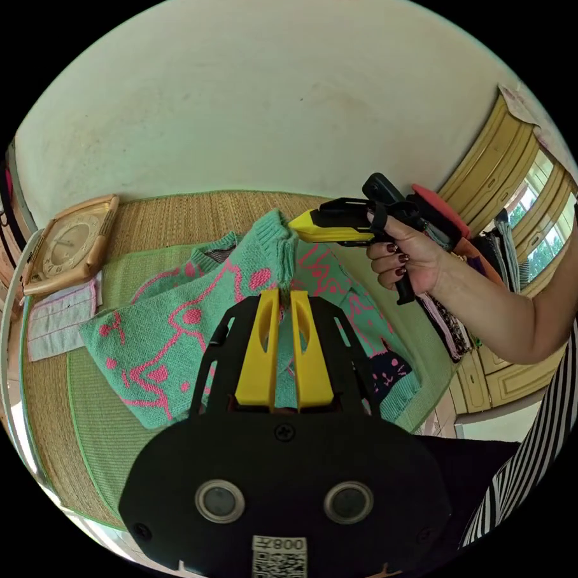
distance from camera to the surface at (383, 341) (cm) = 45.0
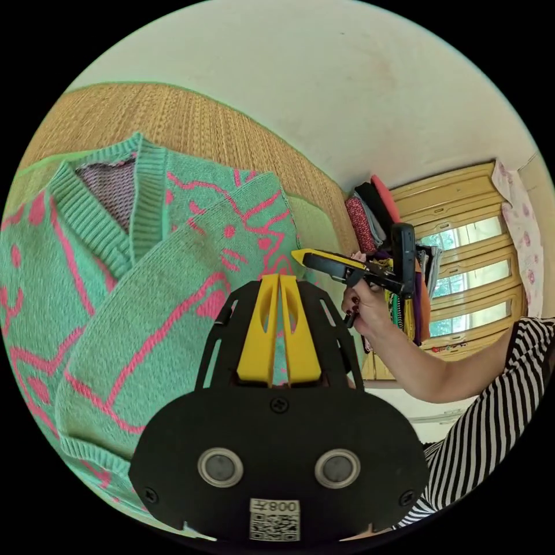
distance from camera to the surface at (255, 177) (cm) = 27.5
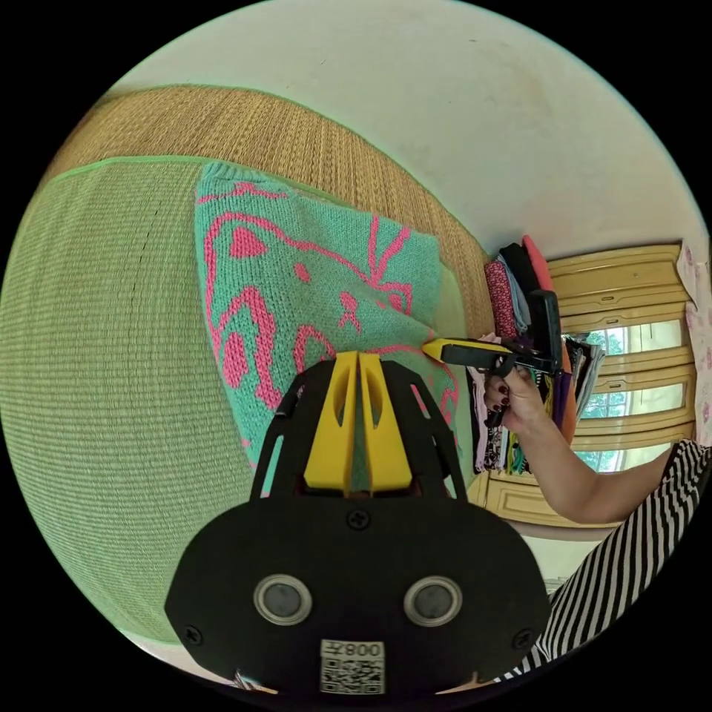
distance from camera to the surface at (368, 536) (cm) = 4.3
